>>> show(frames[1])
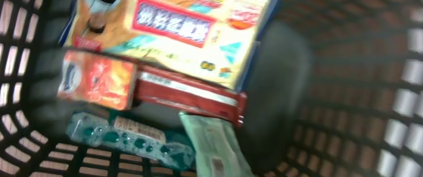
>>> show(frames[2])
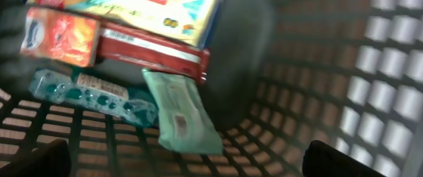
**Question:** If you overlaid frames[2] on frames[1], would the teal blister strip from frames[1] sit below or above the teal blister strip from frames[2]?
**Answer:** Below

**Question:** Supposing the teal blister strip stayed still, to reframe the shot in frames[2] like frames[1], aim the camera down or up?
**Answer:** Up

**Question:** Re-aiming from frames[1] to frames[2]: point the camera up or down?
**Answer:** Down

